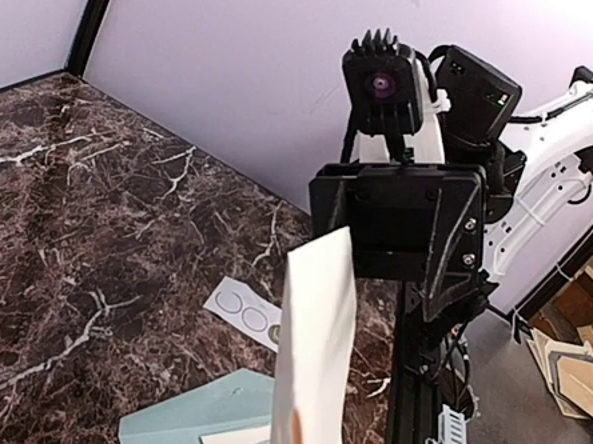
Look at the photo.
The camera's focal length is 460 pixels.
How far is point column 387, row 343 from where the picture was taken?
605 millimeters
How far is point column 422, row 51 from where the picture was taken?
680 millimeters
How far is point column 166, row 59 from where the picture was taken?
784 millimeters
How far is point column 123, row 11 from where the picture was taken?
761 millimeters
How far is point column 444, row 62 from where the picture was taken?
294 millimeters
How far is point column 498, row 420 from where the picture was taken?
585 millimeters
